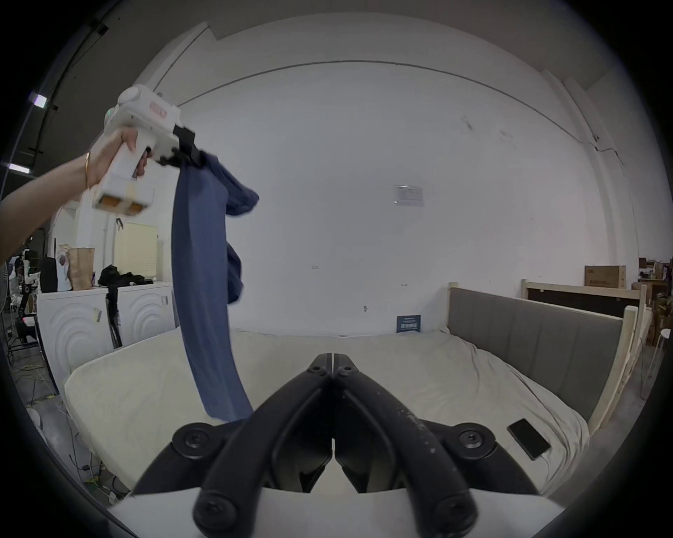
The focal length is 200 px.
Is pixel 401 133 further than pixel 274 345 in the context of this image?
Yes

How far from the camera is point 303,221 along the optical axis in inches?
53.03

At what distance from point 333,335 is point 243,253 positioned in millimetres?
890

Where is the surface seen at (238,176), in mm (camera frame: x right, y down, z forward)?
(-802, -756, 1377)

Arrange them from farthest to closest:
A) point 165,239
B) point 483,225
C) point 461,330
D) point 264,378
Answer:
point 165,239 → point 483,225 → point 461,330 → point 264,378

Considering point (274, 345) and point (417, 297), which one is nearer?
point (274, 345)

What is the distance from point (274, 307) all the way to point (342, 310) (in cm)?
47.8

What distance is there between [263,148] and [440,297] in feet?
5.884

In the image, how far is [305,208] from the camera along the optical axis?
1.346 m

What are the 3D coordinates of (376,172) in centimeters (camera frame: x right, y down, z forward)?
(29.2, -70.6, 131.8)

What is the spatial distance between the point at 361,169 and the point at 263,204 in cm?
76.7

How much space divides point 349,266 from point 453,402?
3.312 feet

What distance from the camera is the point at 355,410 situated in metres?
0.065

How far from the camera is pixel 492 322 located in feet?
2.299

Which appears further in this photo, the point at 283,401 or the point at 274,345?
the point at 274,345

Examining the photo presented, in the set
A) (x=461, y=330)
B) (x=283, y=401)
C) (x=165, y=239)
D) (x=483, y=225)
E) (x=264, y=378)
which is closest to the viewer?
(x=283, y=401)

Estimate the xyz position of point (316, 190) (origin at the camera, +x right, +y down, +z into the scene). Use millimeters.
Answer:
(-144, -565, 1342)

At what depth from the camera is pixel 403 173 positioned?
4.287 feet

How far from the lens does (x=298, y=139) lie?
1.349m

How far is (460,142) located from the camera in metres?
1.275

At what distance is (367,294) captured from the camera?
4.329 feet

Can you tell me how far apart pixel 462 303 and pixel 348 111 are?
66.64 inches

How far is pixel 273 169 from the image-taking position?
1360 mm
